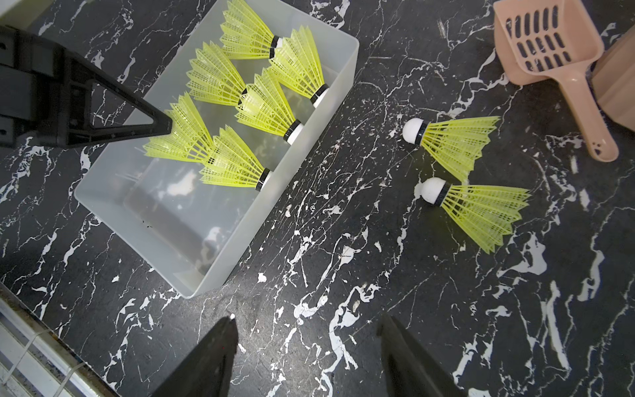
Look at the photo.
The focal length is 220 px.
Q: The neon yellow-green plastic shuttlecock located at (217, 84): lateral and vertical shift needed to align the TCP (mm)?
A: left by 104 / up by 86
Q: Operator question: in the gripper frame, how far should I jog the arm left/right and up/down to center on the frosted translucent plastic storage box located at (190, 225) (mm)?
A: left by 145 / down by 57
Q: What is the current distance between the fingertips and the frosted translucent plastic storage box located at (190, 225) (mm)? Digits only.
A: 228
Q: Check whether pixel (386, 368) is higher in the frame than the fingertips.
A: no
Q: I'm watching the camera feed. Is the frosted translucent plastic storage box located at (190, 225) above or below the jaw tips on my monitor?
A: above
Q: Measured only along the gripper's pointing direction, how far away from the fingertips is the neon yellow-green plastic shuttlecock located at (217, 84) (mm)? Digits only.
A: 212
